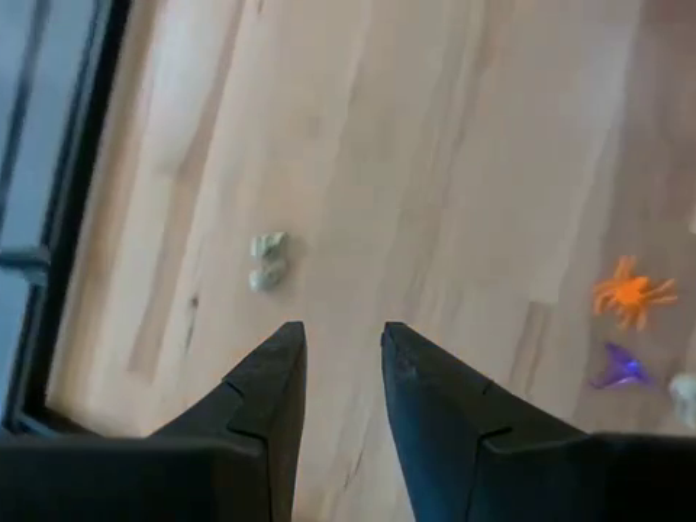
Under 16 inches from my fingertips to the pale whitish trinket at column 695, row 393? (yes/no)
Yes

